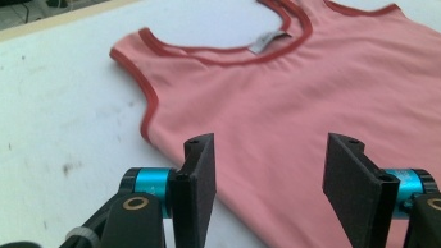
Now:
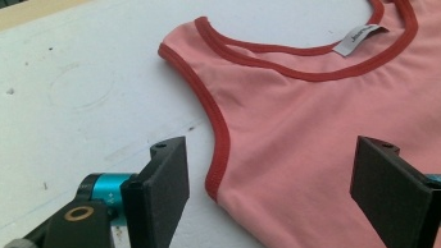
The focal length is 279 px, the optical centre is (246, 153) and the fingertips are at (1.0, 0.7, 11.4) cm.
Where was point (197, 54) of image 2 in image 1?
[139, 54]
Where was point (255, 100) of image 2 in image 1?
[181, 82]
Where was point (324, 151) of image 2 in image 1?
[230, 112]
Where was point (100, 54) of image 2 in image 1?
[64, 59]
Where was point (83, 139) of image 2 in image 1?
[44, 116]
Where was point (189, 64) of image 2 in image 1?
[131, 60]
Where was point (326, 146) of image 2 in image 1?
[234, 111]
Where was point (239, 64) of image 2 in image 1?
[169, 58]
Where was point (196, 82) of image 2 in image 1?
[136, 71]
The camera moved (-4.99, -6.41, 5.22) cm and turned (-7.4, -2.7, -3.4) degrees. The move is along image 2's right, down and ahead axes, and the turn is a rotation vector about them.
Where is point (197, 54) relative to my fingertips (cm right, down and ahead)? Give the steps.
In image 1: (139, 54)
Lens distortion: small
Corrected for the turn = (139, 54) rotated by (7.4, 2.7, 3.4) degrees = (155, 7)
Shift in y = 7 − 54 = -47 px
Pixels from centre = 7 − 153 = -146 px
Depth = (focal length × move down − pixels from centre × move ahead) / shift = (279 × (-6.41) − (-146) × 5.22) / (-47) = (-1788.39 − (-762.12)) / (-47) = -1026.27 / (-47) = 21.8 cm
Right of the camera = (x − centre x) × depth / focal length = (197 − 246) × 21.8 / 279 = -3.8 cm
Down from the camera = (y − centre y) × depth / focal length = (54 − 153) × 21.8 / 279 = -7.7 cm
Offset = (right, down, depth) − fingertips = (-3.8, -7.7, 21.8) − (1.0, 0.7, 11.4) = (-4.8, -8.4, 10.4) cm
If I closed now, would that point be between the fingertips? no
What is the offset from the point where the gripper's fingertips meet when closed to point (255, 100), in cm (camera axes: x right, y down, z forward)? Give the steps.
In image 1: (181, 82)
Lens distortion: small
Corrected for the turn = (181, 82) rotated by (7.4, 2.7, 3.4) degrees = (198, 39)
Shift in y = 39 − 100 = -61 px
Pixels from centre = 39 − 153 = -114 px
Depth = (focal length × move down − pixels from centre × move ahead) / shift = (279 × (-6.41) − (-114) × 5.22) / (-61) = (-1788.39 − (-595.08)) / (-61) = -1193.31 / (-61) = 19.6 cm
Right of the camera = (x − centre x) × depth / focal length = (255 − 246) × 19.6 / 279 = 0.6 cm
Down from the camera = (y − centre y) × depth / focal length = (100 − 153) × 19.6 / 279 = -3.7 cm
Offset = (right, down, depth) − fingertips = (0.6, -3.7, 19.6) − (1.0, 0.7, 11.4) = (-0.4, -4.4, 8.2) cm
If I closed now, would that point be between the fingertips? no
